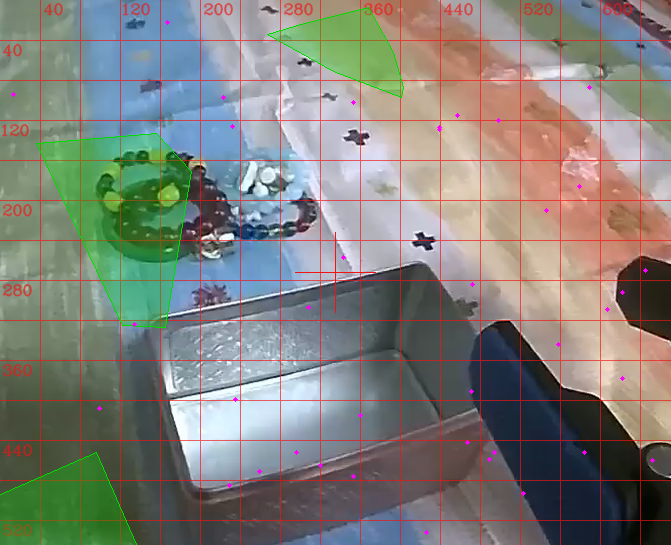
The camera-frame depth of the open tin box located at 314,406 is thirty-two centimetres.
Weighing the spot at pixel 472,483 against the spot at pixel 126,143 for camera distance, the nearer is the spot at pixel 472,483.
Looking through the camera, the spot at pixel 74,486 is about twenty-six centimetres away.
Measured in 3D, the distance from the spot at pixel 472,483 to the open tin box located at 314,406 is nine centimetres.
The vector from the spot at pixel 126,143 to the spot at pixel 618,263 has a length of thirty-eight centimetres.
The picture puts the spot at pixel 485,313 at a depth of thirty-seven centimetres.
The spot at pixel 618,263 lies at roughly forty-three centimetres from the camera.
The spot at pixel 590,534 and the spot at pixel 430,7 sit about seventy centimetres from each other.
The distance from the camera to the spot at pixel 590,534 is eight centimetres.
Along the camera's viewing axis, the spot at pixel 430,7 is sixty-eight centimetres out.
